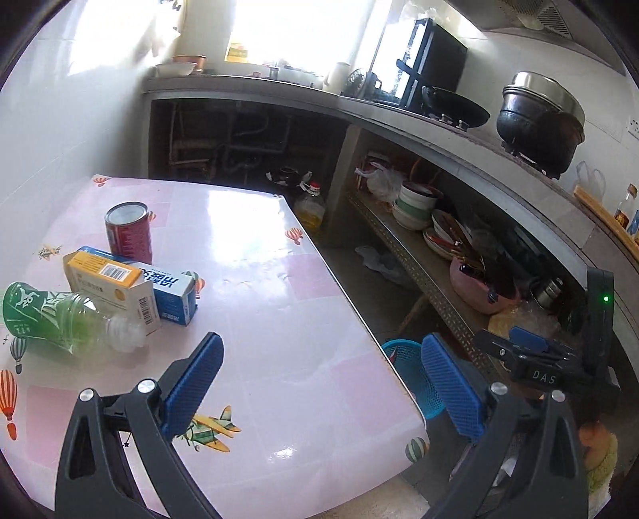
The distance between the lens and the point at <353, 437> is 0.199 m.
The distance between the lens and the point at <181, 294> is 0.225 m.
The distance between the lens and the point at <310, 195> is 1.106 m.
